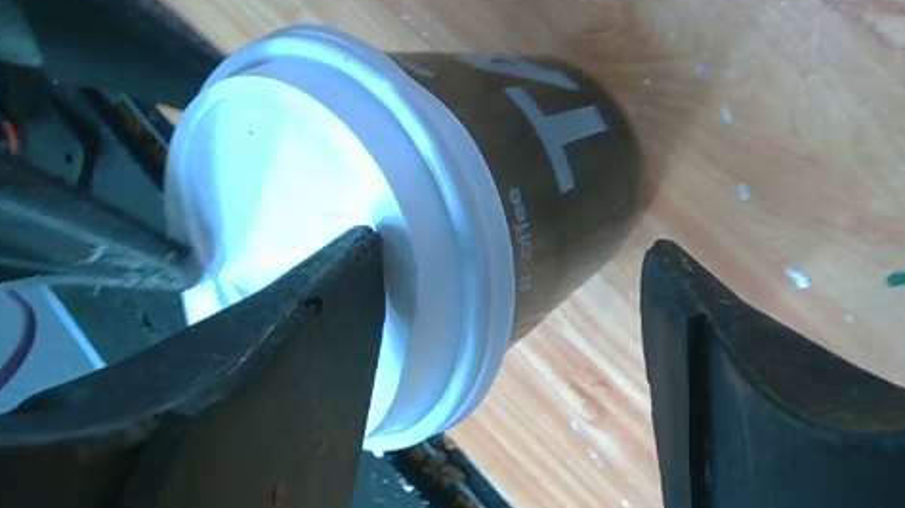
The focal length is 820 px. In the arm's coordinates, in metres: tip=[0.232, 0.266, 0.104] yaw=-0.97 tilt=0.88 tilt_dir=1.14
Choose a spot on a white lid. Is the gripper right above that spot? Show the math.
White lid: pixel (317, 146)
Spot straight below the gripper: (517, 246)
Gap right in the picture ≈ -0.034 m
Gap up in the picture ≈ 0.018 m
Picture right, in the arm's axes = (cos(yaw), sin(yaw)) = (cos(-0.97), sin(-0.97)) = (0.565, -0.825)
Picture up, in the arm's axes = (-sin(yaw), cos(yaw)) = (0.825, 0.565)
Move = gap right · picture right + gap up · picture up = -0.034 · (0.565, -0.825) + 0.018 · (0.825, 0.565) = (-0.004, 0.038) m
Target = tip + move = (0.232, 0.266) + (-0.004, 0.038) = (0.228, 0.304) m
Distance to move = √((-0.004)² + 0.038²) = 0.038 m
Lined up (within 0.02 m)? 0.038 ≥ 0.02, so no
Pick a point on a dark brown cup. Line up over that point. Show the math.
Dark brown cup: pixel (548, 127)
Spot straight below the gripper: (517, 246)
Gap right in the picture ≈ -0.019 m (measured parallel to the ground, though from here the point appears right of the landing spot)
Gap up in the picture ≈ 0.016 m
Picture right, in the arm's axes = (cos(yaw), sin(yaw)) = (cos(-0.97), sin(-0.97)) = (0.565, -0.825)
Picture up, in the arm's axes = (-sin(yaw), cos(yaw)) = (0.825, 0.565)
Move = gap right · picture right + gap up · picture up = -0.019 · (0.565, -0.825) + 0.016 · (0.825, 0.565) = (0.002, 0.025) m
Target = tip + move = (0.232, 0.266) + (0.002, 0.025) = (0.234, 0.291) m
Distance to move = √(0.002² + 0.025²) = 0.025 m
Already lined up (within 0.02 m)? 0.025 ≥ 0.02, so no
